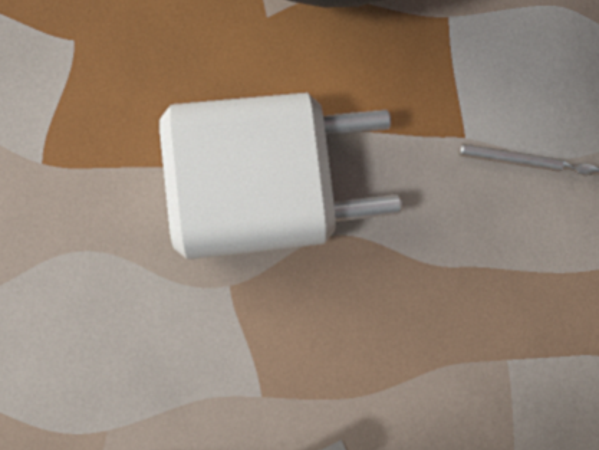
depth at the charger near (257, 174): 4.5 inches
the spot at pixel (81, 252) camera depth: 5.1 inches
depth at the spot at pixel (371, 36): 5.3 inches
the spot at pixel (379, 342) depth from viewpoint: 5.2 inches
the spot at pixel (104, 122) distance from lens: 5.1 inches
